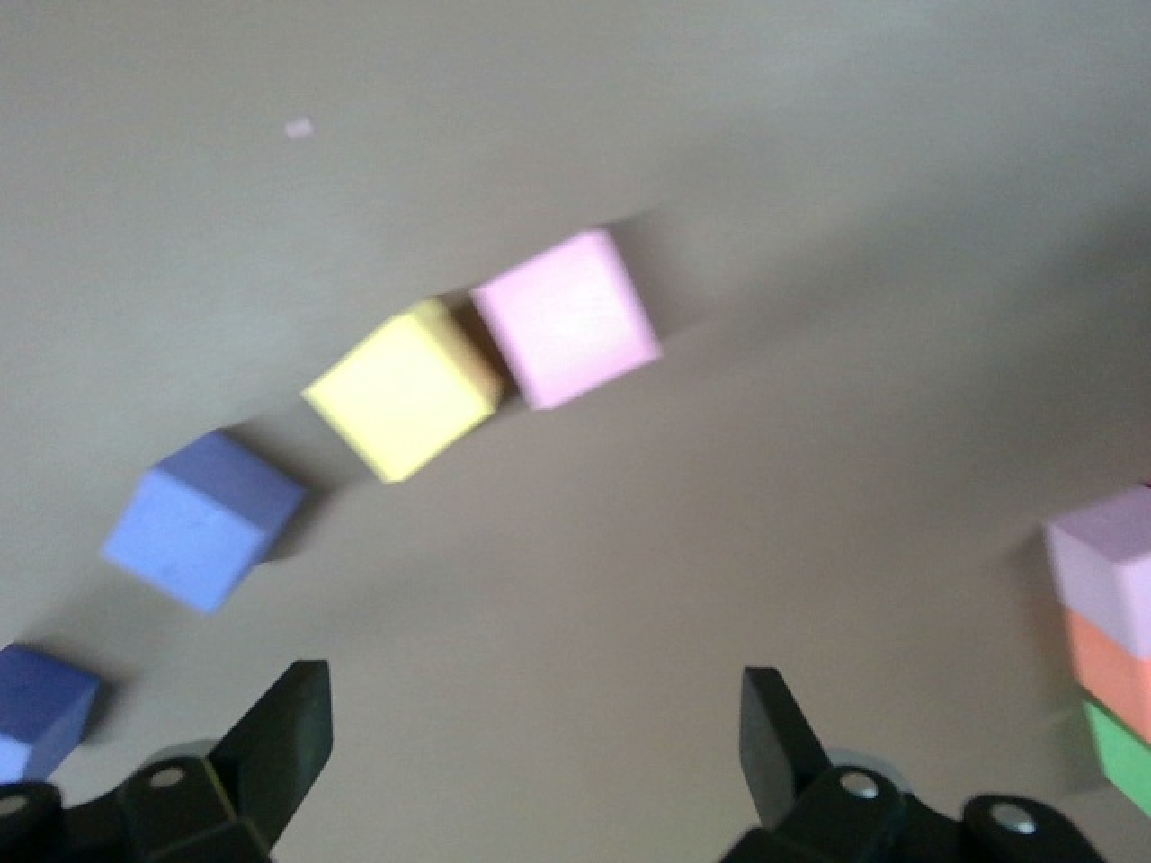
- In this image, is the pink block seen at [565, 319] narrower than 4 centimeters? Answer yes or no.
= No.
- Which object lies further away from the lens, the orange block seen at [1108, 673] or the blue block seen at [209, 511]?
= orange block
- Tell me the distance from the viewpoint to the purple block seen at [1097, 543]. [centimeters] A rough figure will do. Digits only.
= 38
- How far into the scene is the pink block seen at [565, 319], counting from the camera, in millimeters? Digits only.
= 316
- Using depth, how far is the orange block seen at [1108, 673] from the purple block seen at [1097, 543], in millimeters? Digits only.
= 99
